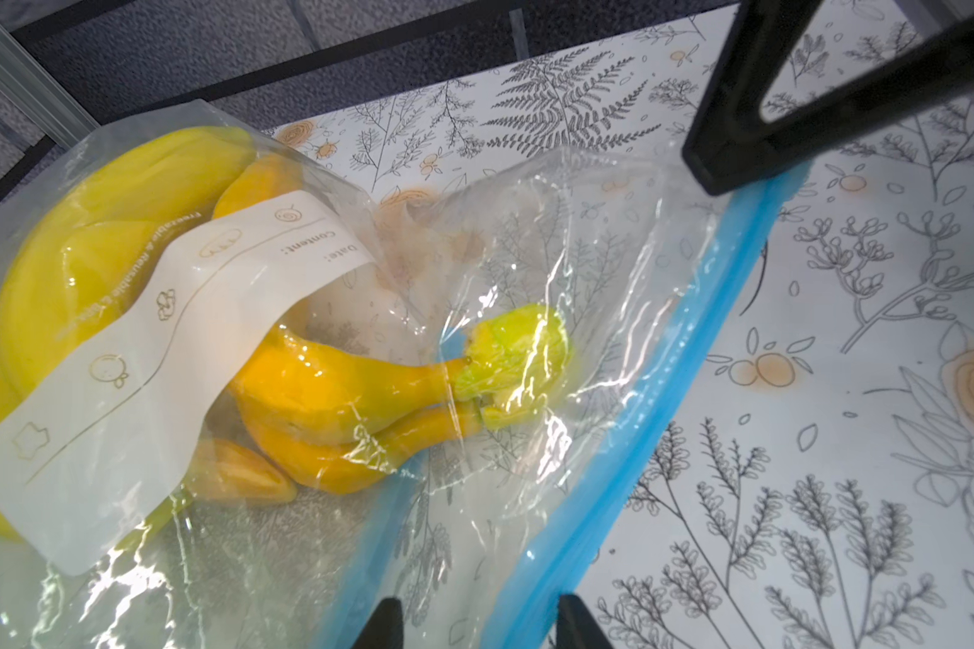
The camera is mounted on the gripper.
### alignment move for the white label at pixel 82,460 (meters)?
Left 0.111 m, up 0.013 m

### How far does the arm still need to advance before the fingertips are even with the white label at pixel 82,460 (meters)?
About 0.035 m

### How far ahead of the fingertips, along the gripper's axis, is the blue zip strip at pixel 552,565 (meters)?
About 0.033 m

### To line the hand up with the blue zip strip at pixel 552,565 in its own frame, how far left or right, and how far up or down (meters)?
Right 0.025 m, down 0.024 m

